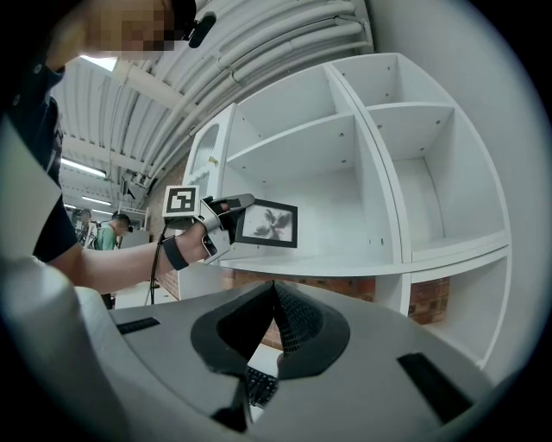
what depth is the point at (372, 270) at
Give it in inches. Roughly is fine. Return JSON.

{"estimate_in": 6}

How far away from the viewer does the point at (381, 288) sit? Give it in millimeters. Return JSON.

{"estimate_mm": 257}

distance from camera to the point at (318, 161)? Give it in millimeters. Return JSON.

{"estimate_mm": 401}

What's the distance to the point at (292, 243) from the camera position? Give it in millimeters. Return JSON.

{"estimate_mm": 322}

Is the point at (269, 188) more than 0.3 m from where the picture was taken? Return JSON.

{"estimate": true}

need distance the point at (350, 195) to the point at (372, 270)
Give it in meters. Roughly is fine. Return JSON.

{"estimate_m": 0.32}

